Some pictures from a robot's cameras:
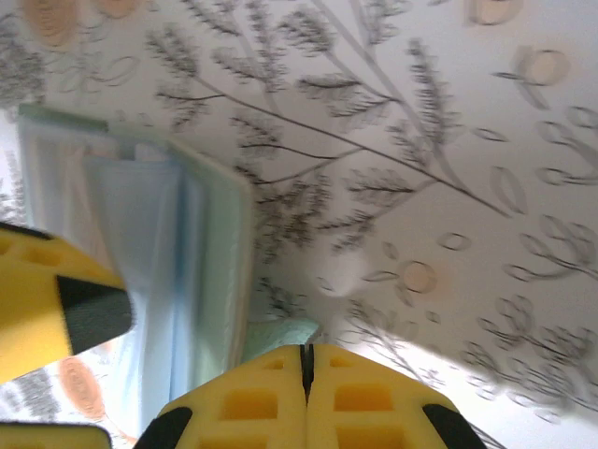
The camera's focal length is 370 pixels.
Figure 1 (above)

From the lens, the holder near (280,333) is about 12 cm away.
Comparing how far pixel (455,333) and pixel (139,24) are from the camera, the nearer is pixel (455,333).
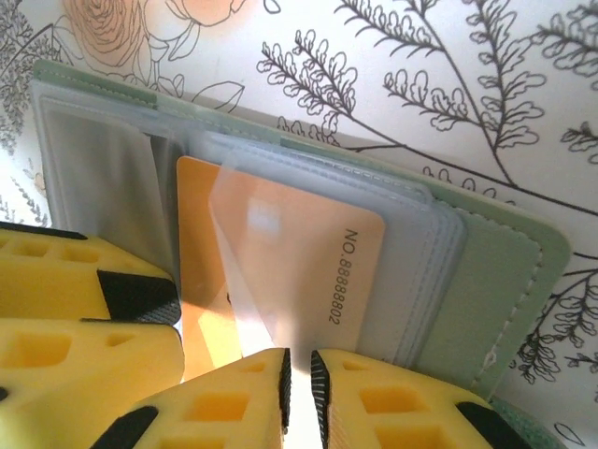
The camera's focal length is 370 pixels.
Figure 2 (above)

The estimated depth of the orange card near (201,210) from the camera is 9 cm.
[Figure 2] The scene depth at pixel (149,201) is 10 cm.
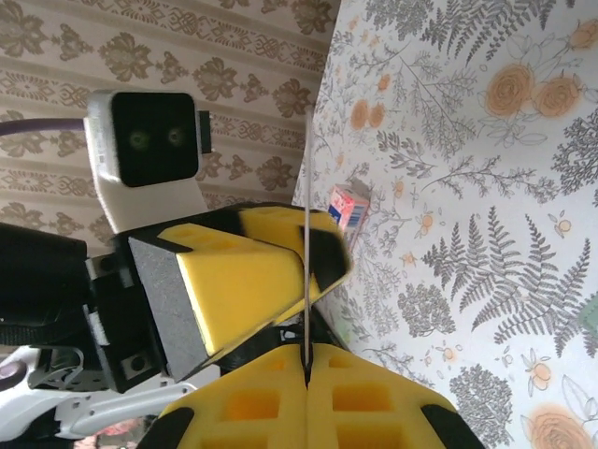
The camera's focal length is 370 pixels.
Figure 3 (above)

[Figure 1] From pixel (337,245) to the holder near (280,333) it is 4 cm.
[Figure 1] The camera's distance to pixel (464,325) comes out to 9 cm.
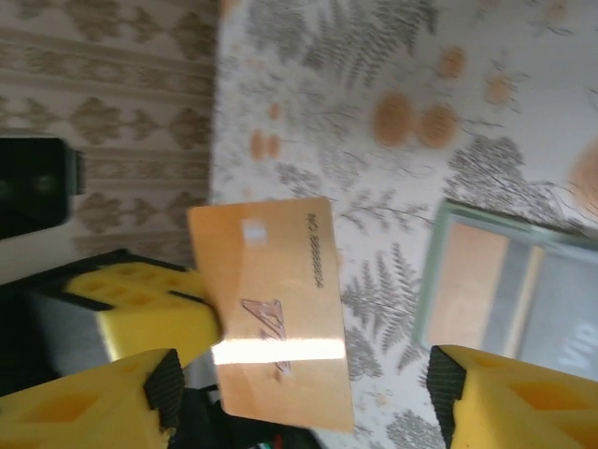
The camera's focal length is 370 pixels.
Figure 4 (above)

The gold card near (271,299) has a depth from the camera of 13 cm.
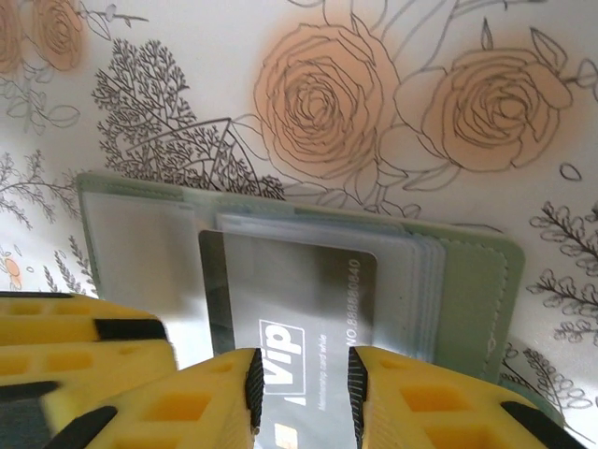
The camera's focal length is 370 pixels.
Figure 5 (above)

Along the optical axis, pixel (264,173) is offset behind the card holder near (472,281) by 2 cm.
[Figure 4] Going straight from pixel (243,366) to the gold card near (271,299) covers 3 cm.
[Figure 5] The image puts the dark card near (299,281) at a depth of 10 cm.
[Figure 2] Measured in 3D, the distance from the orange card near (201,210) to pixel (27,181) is 12 cm.
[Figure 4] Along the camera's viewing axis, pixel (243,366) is 14 cm out.
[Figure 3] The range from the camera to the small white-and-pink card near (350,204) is 43 cm.
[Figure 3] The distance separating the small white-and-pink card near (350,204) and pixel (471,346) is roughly 20 cm.
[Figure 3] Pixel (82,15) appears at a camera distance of 50 cm.
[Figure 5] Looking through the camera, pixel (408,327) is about 10 cm away.
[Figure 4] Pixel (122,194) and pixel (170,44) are 24 cm apart.
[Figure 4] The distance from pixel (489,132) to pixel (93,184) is 55 cm.
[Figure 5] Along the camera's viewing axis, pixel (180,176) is 13 cm out.
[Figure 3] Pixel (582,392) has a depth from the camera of 22 cm.
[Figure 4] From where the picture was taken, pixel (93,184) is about 55 cm away.
